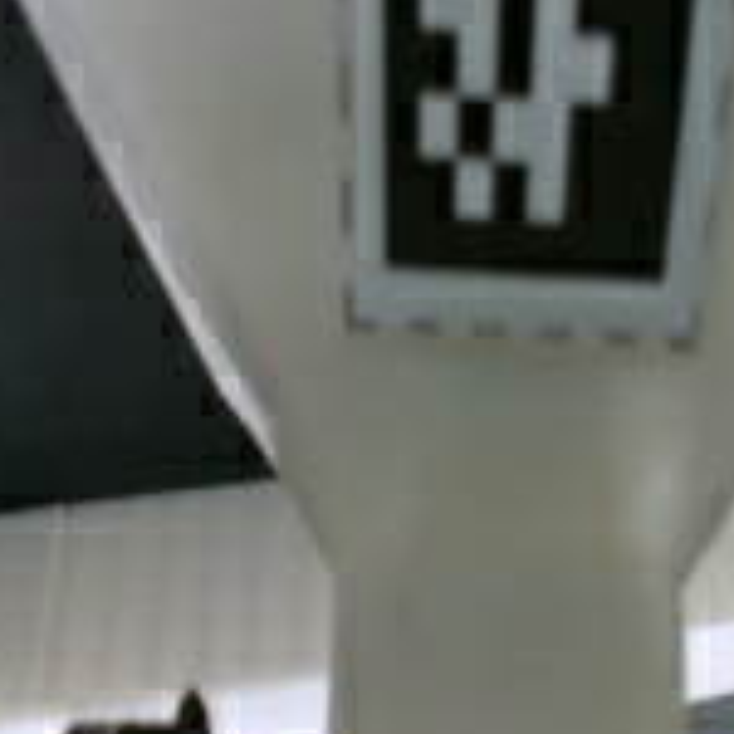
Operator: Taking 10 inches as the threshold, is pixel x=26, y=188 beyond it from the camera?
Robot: No
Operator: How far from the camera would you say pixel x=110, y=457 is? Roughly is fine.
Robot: Roughly 18 centimetres.
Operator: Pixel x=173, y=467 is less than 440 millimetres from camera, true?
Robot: Yes
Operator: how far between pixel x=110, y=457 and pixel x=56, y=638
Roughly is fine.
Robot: About 2 centimetres.
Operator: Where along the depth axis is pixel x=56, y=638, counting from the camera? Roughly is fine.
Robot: Roughly 17 centimetres from the viewpoint.
